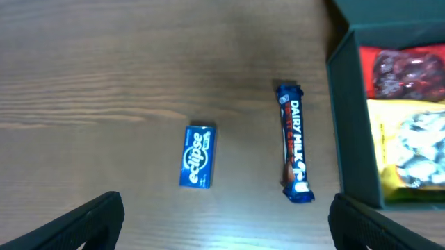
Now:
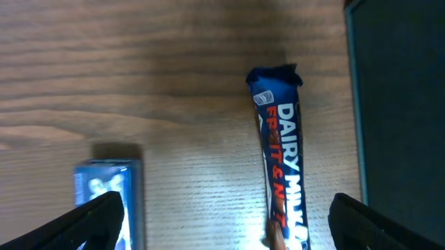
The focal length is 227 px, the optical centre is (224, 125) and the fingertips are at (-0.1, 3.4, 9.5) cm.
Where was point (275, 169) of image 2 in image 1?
[289, 133]
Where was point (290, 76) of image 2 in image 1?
[298, 90]
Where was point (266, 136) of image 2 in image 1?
[284, 117]
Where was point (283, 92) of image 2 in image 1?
[294, 96]
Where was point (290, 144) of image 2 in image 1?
[296, 119]
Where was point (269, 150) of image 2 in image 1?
[286, 124]
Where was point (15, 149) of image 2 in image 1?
[149, 121]
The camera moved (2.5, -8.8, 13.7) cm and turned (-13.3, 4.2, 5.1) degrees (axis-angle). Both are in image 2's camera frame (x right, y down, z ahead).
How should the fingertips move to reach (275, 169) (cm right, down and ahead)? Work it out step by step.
Same point in image 1: (289, 133)
Lens distortion: small
Corrected for the turn = (289, 133) rotated by (13.3, -4.2, -5.1) degrees = (271, 75)
Shift in y = 75 - 169 = -94 px
Pixels from centre = 75 - 125 = -50 px
Depth = (focal length * move down - pixels from centre * move ahead) / shift = (227 * (-8.8) - (-50) * 13.7) / (-94) = (-1997.6 - (-685)) / (-94) = -1312.6 / (-94) = 14.0 cm
Right of the camera = (x - centre x) * depth / focal length = (275 - 224) * 14.0 / 227 = 3.1 cm
Down from the camera = (y - centre y) * depth / focal length = (169 - 125) * 14.0 / 227 = 2.7 cm
From the fingertips = (right, down, depth) - fingertips = (3.1, 2.7, 14.0) - (-0.1, 3.4, 9.5) = (3.2, -0.7, 4.5) cm
Is that point where the fingertips would close? no
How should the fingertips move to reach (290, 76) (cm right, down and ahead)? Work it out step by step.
Same point in image 1: (298, 90)
Lens distortion: small
Corrected for the turn = (298, 90) rotated by (13.3, -4.2, -5.1) degrees = (278, 28)
Shift in y = 28 - 76 = -48 px
Pixels from centre = 28 - 125 = -97 px
Depth = (focal length * move down - pixels from centre * move ahead) / shift = (227 * (-8.8) - (-97) * 13.7) / (-48) = (-1997.6 - (-1328.9)) / (-48) = -668.7 / (-48) = 13.9 cm
Right of the camera = (x - centre x) * depth / focal length = (290 - 224) * 13.9 / 227 = 4.0 cm
Down from the camera = (y - centre y) * depth / focal length = (76 - 125) * 13.9 / 227 = -3.0 cm
From the fingertips = (right, down, depth) - fingertips = (4.0, -3.0, 13.9) - (-0.1, 3.4, 9.5) = (4.1, -6.4, 4.4) cm
Is that point where the fingertips would close? no
